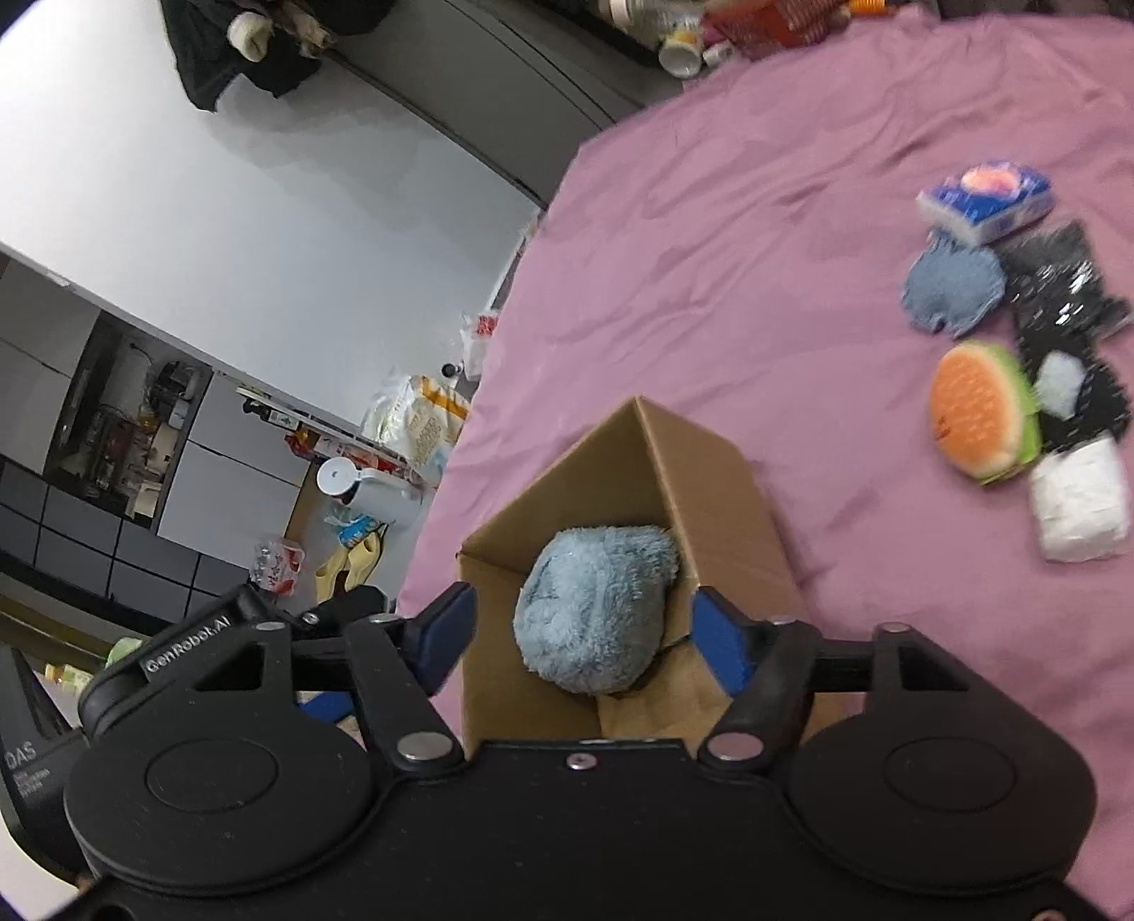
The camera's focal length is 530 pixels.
<question>Sweeping across the picture rightward, which of the fluffy pale-blue plush at (596, 610) or the orange burger plush at (982, 411) gets touched last? Answer in JSON.</question>
<answer>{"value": "the orange burger plush"}</answer>
<question>The arm sets a ruler down so it separates the fluffy pale-blue plush at (596, 610) from the orange burger plush at (982, 411). Which side of the ruler is the fluffy pale-blue plush at (596, 610) on in the image, right or left? Answer in JSON.</question>
<answer>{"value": "left"}</answer>
